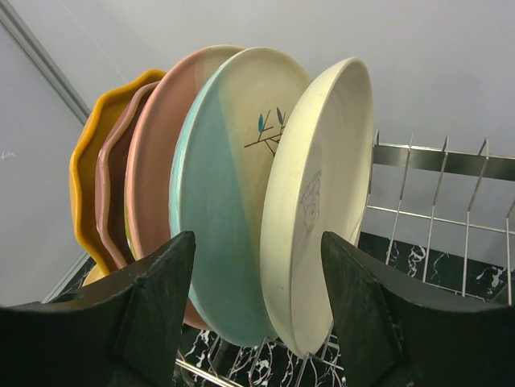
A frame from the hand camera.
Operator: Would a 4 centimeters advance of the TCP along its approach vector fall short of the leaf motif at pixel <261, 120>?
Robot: yep
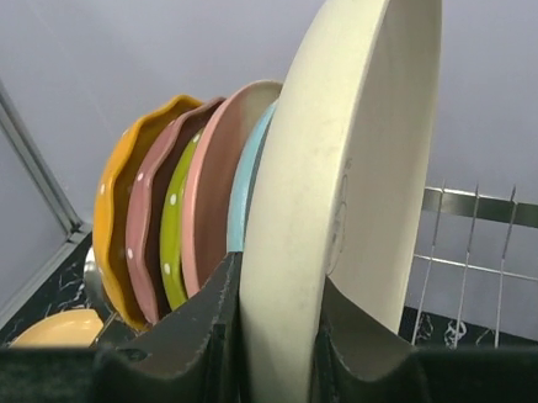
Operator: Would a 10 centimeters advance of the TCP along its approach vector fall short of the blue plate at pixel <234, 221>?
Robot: nope
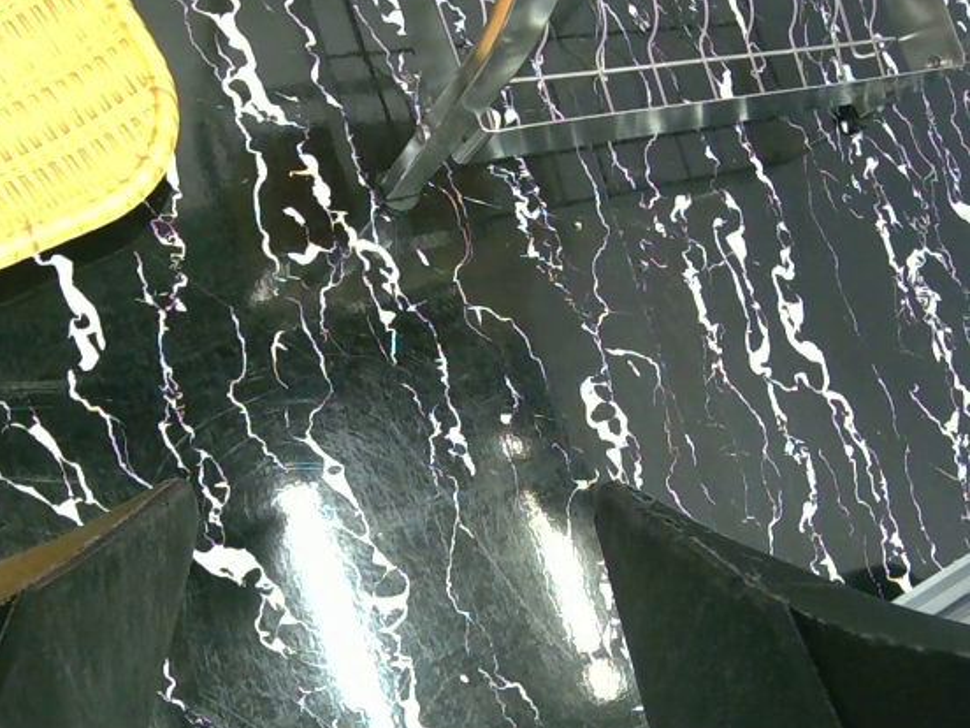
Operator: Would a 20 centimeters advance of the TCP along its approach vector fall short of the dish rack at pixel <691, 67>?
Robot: yep
